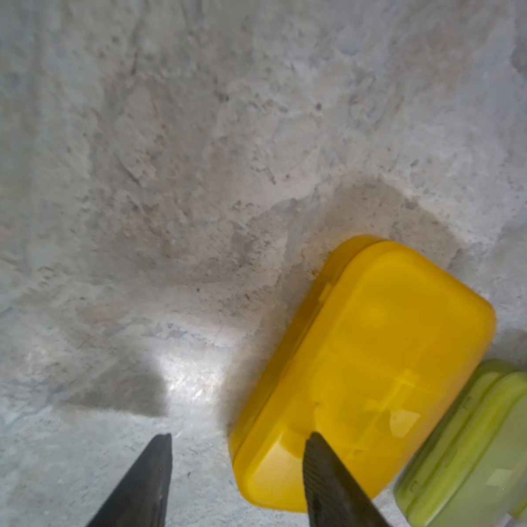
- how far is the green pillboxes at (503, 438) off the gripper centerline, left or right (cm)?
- Just about 12.1 cm right.
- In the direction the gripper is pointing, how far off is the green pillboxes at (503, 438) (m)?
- Something like 0.026 m.
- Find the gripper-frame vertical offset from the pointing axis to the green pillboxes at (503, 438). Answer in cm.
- You'd move 3.4 cm down.
